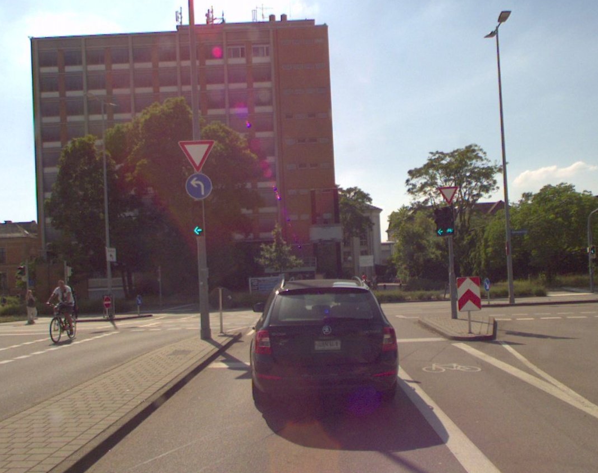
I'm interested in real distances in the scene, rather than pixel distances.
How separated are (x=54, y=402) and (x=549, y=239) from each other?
132 ft

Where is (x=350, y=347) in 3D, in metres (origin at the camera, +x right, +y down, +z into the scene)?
(0.53, 1.13, 5.52)

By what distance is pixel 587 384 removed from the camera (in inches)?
275

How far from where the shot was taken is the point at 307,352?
5.60m

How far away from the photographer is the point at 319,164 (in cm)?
7949

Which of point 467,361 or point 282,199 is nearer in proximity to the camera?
point 467,361

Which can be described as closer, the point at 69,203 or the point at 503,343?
the point at 503,343

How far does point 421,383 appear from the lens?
7234 mm

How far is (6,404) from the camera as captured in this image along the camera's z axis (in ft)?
22.4

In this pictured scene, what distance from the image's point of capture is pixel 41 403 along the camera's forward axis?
626cm

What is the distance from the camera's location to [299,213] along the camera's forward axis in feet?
259

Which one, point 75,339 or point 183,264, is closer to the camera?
point 75,339

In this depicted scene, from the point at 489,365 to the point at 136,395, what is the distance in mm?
5371

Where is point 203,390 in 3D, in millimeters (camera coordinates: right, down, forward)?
(-1266, 2012, 7134)

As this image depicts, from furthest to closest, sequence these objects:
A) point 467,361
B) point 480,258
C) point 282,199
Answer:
point 282,199 > point 480,258 > point 467,361

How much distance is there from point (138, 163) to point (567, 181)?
37137mm

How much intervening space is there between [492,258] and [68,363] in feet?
136

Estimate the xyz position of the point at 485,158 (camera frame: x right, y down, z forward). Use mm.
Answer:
(22226, -9128, 65470)

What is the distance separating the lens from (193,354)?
986 centimetres

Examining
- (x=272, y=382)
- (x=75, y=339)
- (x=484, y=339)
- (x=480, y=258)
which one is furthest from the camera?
(x=480, y=258)

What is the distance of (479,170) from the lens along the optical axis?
2657 inches

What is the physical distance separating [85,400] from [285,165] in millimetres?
73981

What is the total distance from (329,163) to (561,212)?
42.4 meters
